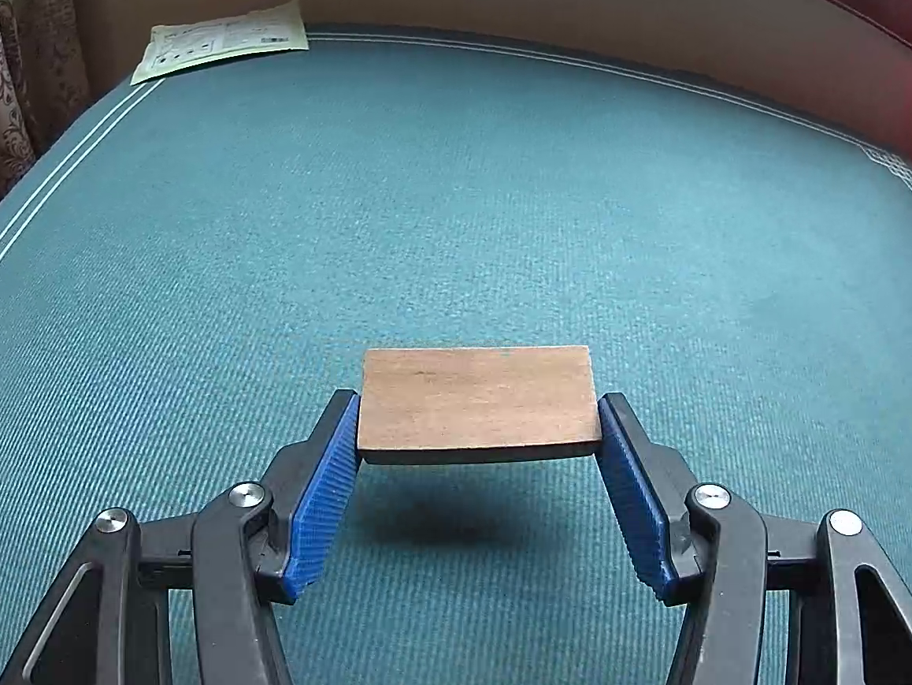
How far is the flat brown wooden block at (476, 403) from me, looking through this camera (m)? 0.113 m
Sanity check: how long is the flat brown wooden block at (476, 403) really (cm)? 5.8 cm
